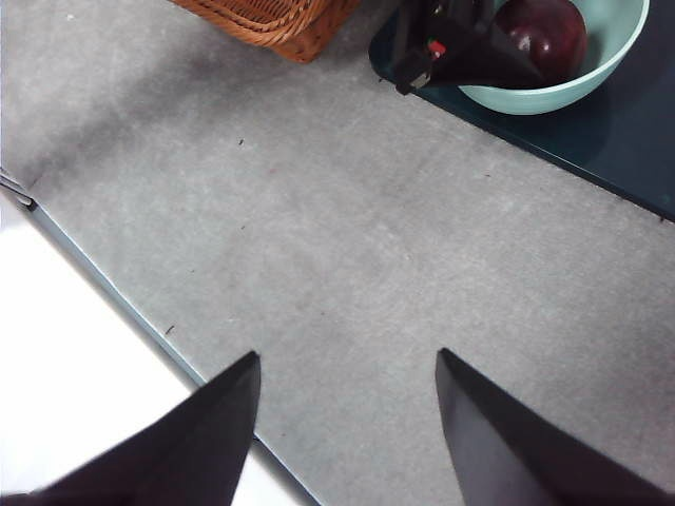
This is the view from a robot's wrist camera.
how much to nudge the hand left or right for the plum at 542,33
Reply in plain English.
The off-center distance of the plum at 542,33 from the gripper centerline is 0.111 m right.
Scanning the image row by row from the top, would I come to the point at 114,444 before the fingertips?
No.
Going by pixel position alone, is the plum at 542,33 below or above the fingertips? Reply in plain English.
The plum at 542,33 appears above the fingertips in the image.
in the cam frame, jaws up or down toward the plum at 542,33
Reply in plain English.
To point straight at the plum at 542,33, the robot's hand shifts in its camera picture up.
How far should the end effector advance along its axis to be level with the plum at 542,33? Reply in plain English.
The axial distance from the jaws to the plum at 542,33 is 0.193 m.
